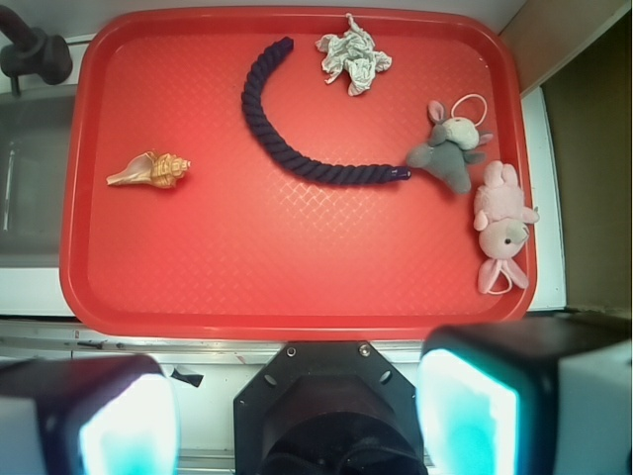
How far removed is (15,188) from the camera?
1.029ft

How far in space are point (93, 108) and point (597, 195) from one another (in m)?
0.471

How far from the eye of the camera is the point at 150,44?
309 millimetres

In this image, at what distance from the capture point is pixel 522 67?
11.70 inches

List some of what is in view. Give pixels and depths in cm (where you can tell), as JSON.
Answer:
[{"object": "navy rope", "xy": [298, 159]}, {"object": "pink plush", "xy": [499, 233], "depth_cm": 27.3}, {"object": "red tray", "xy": [100, 298], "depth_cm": 28.6}, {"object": "tan seashell", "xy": [151, 171], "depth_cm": 28.2}, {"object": "white paper", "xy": [355, 58], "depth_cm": 30.2}, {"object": "grey plush mouse", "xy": [445, 152], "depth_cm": 27.3}]

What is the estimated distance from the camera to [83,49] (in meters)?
0.315

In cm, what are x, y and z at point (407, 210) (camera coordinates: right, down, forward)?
(9.8, -2.9, 29.6)

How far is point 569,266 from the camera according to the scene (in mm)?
301

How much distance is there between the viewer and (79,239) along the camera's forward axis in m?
0.284

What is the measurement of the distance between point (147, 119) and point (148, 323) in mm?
188

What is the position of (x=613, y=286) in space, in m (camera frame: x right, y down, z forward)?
(0.269, 0.038, 0.253)

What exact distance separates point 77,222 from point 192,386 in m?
0.180

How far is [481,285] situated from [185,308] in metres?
0.265

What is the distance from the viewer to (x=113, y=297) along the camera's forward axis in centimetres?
28.6

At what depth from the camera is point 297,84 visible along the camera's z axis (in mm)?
306
